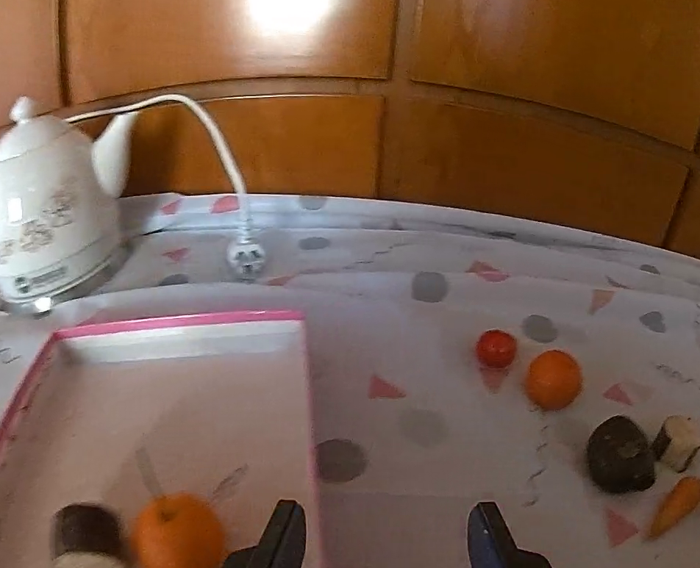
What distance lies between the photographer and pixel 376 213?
47.7 cm

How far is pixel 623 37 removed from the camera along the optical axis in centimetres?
38.2

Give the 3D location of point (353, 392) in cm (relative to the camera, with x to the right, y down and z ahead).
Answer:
(0.2, 6.6, 27.0)

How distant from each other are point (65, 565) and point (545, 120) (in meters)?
0.547

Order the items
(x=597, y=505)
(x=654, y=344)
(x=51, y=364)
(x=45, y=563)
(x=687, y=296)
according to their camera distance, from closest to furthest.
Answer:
(x=45, y=563), (x=597, y=505), (x=51, y=364), (x=654, y=344), (x=687, y=296)

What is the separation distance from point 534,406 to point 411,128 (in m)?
0.322

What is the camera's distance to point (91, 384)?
0.864 ft

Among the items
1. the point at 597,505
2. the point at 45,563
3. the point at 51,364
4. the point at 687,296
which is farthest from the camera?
the point at 687,296

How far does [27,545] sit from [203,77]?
444 mm

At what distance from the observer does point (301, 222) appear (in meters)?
0.471

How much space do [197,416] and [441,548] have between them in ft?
0.507

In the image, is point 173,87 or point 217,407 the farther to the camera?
point 173,87

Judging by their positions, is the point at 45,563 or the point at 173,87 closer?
the point at 45,563

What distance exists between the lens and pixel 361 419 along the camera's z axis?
0.251 m

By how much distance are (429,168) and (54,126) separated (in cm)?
38.5

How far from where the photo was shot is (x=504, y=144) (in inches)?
18.35

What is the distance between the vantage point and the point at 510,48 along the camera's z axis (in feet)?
1.344

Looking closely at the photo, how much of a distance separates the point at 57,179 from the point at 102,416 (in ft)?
0.721

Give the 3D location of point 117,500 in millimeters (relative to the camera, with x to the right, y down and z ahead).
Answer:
(-123, 103, 191)

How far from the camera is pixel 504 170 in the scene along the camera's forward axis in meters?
0.481

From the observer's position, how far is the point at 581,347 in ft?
1.094

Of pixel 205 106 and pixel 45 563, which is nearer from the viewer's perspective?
pixel 45 563

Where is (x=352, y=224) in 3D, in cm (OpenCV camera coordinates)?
(0.2, -6.3, 47.6)
